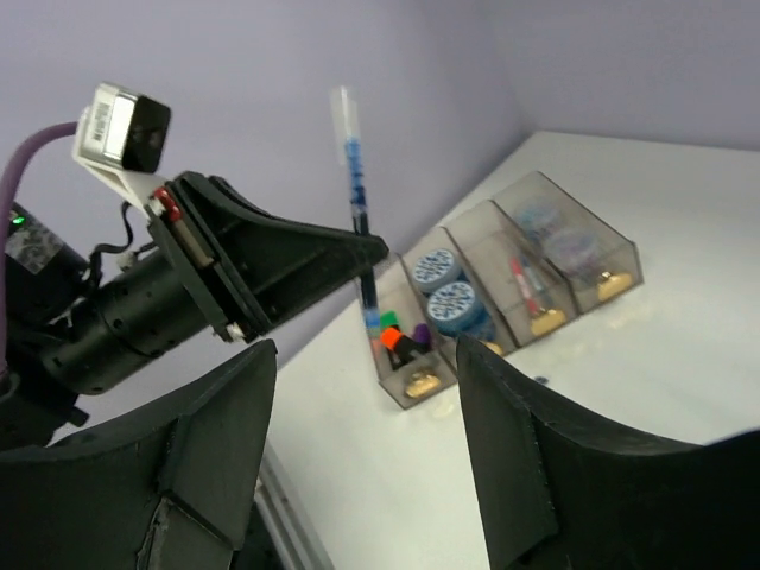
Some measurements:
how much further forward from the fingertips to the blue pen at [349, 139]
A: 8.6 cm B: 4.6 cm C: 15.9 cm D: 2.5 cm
C: 15.9 cm
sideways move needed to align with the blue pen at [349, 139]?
Left: 1.3 cm
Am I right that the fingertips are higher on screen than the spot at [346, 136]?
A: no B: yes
A: no
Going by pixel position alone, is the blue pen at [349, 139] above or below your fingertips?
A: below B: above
B: above
